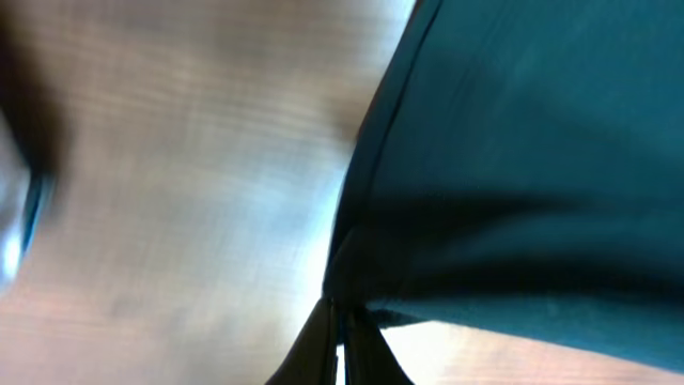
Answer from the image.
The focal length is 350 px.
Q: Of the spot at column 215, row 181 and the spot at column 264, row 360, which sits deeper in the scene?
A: The spot at column 264, row 360
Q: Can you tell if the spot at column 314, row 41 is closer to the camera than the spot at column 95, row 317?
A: Yep
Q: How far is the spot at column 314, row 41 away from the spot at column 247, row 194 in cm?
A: 7.9 centimetres
